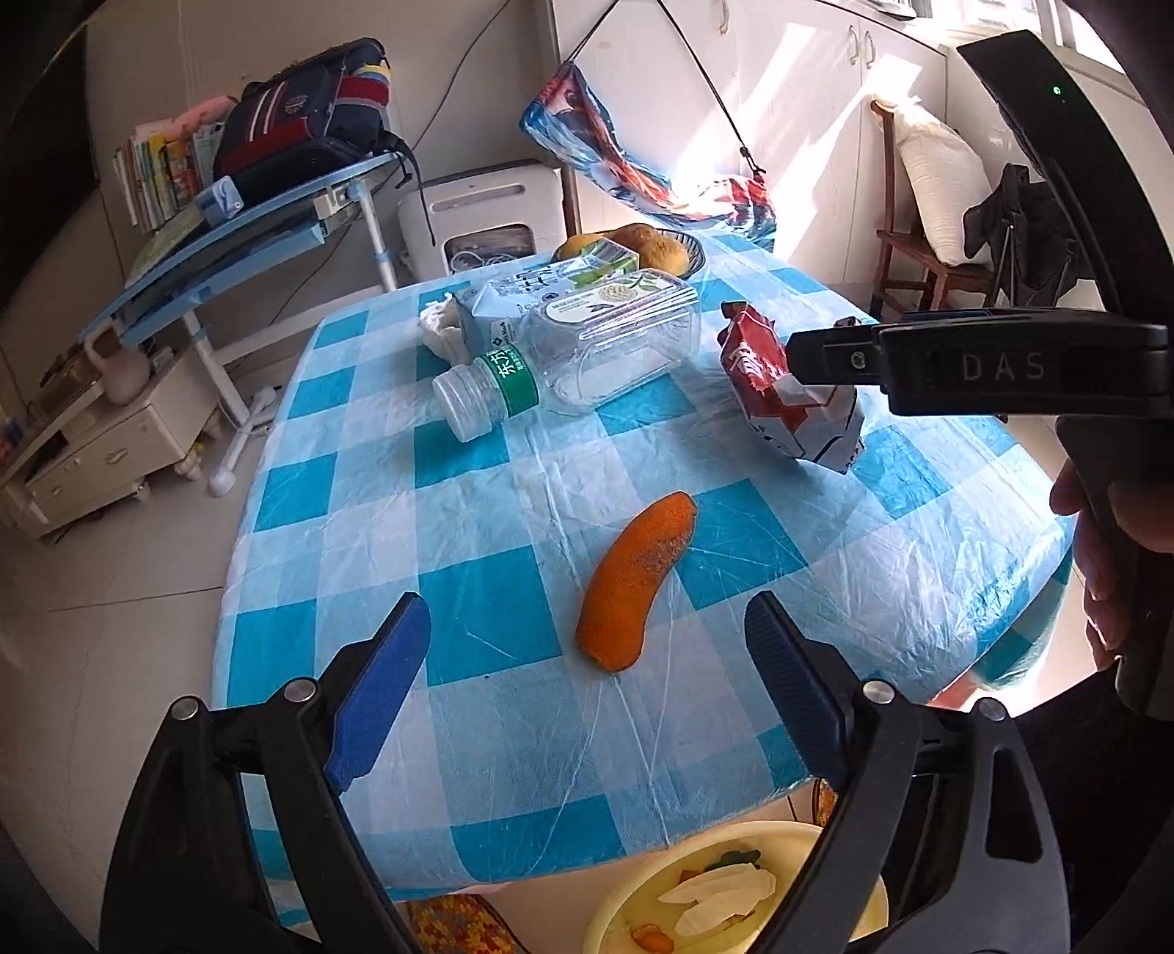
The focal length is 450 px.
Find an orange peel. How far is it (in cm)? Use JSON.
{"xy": [637, 582], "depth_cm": 16.5}
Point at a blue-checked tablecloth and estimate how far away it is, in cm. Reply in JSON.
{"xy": [470, 514], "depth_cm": 21.6}
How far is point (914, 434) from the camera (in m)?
0.216
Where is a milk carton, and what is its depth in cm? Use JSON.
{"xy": [485, 309], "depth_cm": 25.3}
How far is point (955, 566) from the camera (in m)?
0.155
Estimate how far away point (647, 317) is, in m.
0.242
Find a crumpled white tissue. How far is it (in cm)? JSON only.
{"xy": [441, 331], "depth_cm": 30.2}
